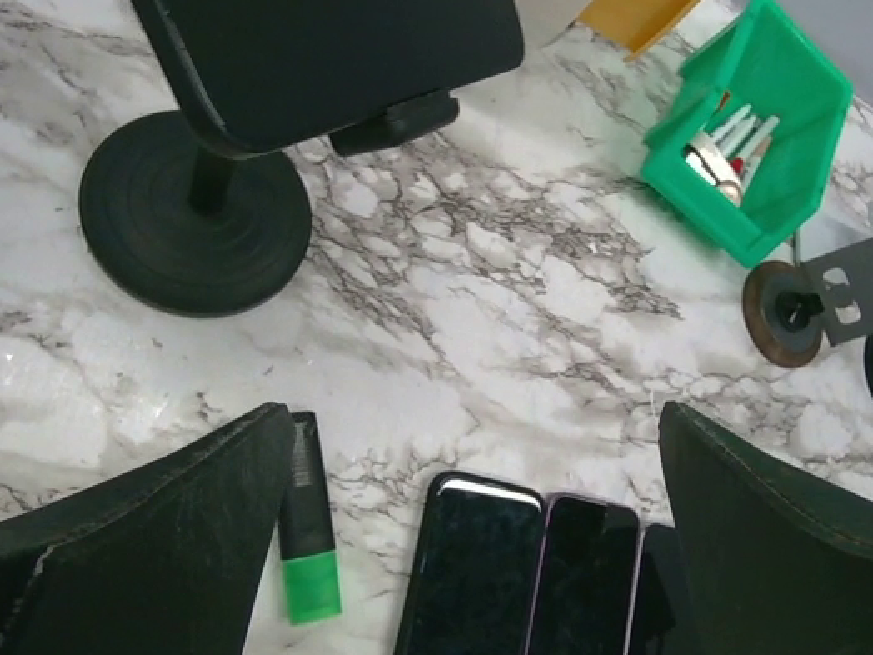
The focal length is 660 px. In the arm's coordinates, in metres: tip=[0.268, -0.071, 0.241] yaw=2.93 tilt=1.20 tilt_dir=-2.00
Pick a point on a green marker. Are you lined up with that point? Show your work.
Green marker: at (305, 525)
Spot straight below the gripper: (281, 471)
Offset right in the picture ≈ 0.012 m
Offset up in the picture ≈ -0.027 m
Picture right, in the arm's axes = (cos(yaw), sin(yaw)) = (cos(2.93), sin(2.93)) = (-0.978, 0.210)
Picture up, in the arm's axes = (-sin(yaw), cos(yaw)) = (-0.210, -0.978)
Move = offset right · picture right + offset up · picture up = 0.012 · (-0.978, 0.210) + (-0.027) · (-0.210, -0.978) = (-0.006, 0.029) m
Goal = tip + move = (0.268, -0.071) + (-0.006, 0.029) = (0.262, -0.042) m
Distance to move = √((-0.006)² + 0.029²) = 0.030 m
Lined up (within 0.02 m)? 0.030 ≥ 0.02, so no
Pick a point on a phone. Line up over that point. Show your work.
Phone: at (468, 605)
Spot straight below the gripper: (281, 471)
Offset right in the picture ≈ 0.105 m
Offset up in the picture ≈ -0.071 m
Picture right, in the arm's axes = (cos(yaw), sin(yaw)) = (cos(2.93), sin(2.93)) = (-0.978, 0.210)
Picture up, in the arm's axes = (-sin(yaw), cos(yaw)) = (-0.210, -0.978)
Move = offset right · picture right + offset up · picture up = 0.105 · (-0.978, 0.210) + (-0.071) · (-0.210, -0.978) = (-0.088, 0.091) m
Goal = tip + move = (0.268, -0.071) + (-0.088, 0.091) = (0.180, 0.020) m
Distance to move = √((-0.088)² + 0.091²) = 0.127 m
Lined up before moving (within 0.02 m)? 0.127 ≥ 0.02, so no
